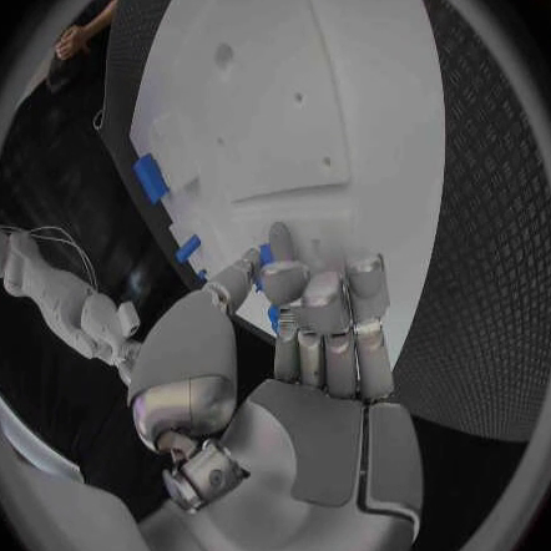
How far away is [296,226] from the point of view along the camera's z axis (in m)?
0.121

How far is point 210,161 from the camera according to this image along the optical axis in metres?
0.143

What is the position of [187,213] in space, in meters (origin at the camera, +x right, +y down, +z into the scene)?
(-0.133, -0.077, 0.234)

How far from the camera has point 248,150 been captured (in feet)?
0.346

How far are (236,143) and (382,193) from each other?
0.099m

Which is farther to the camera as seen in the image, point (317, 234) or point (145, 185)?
point (145, 185)

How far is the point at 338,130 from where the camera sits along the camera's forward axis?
70 mm

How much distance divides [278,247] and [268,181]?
3.8 cm

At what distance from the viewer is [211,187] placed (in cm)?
16.5

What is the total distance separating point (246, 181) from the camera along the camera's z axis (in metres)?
0.123

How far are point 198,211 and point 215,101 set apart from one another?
132 millimetres

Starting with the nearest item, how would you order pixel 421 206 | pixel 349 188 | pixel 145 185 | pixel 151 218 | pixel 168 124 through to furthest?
pixel 421 206 < pixel 349 188 < pixel 168 124 < pixel 145 185 < pixel 151 218

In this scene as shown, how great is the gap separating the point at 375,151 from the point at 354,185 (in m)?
0.021

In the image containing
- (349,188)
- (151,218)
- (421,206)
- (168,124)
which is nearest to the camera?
(421,206)

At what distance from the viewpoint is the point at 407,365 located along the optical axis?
0.143 metres

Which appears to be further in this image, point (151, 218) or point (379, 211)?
point (151, 218)

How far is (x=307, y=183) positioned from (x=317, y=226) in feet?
0.080

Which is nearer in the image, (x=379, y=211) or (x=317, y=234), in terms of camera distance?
(x=379, y=211)

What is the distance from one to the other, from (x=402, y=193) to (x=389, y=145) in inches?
0.86

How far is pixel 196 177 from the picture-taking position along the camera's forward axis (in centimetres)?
16.5

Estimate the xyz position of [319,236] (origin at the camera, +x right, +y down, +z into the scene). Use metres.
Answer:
(0.030, -0.022, 0.114)

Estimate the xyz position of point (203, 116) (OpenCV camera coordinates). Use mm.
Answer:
(-58, -104, 109)

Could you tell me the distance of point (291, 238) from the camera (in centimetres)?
12.4
